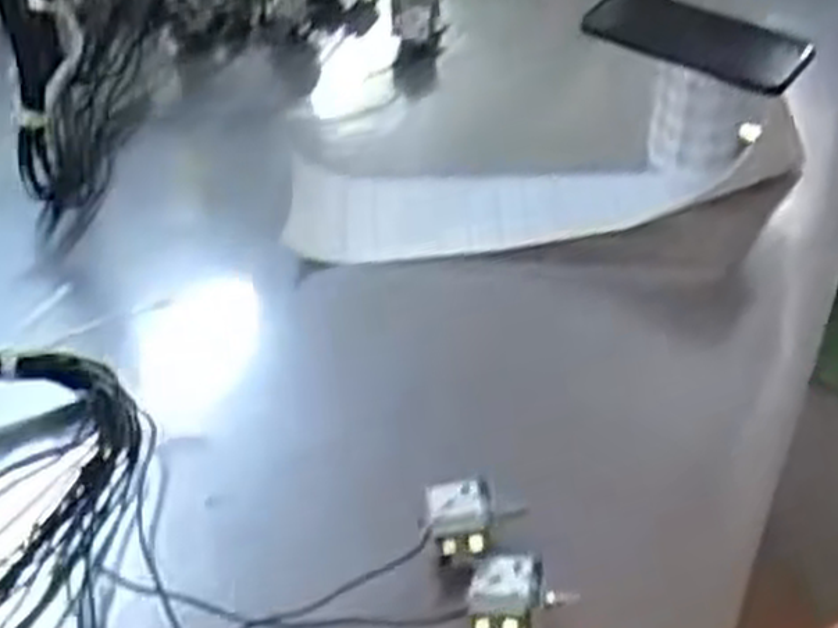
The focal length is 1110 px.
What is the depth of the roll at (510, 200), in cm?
84.1
